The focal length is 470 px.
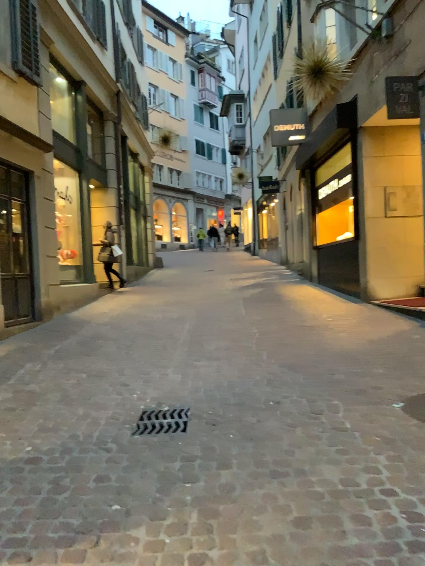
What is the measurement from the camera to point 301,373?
4160mm

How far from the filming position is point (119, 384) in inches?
160

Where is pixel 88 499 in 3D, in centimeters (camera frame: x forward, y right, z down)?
(231, -60, 109)

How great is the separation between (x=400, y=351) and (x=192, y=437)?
8.34 ft

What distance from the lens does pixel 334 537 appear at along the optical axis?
196 cm

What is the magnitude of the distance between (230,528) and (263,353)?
9.42 ft

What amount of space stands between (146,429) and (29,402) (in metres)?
1.17

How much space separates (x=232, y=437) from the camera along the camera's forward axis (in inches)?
116

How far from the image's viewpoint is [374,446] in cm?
273

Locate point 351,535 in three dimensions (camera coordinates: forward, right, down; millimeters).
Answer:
(1967, 586, 1078)

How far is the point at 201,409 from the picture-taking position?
11.3ft

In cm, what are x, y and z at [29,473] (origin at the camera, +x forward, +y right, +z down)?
(260, -101, 108)

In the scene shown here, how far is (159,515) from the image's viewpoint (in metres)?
2.17

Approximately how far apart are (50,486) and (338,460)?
154 cm

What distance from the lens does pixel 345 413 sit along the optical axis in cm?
323

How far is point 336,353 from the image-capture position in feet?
15.4
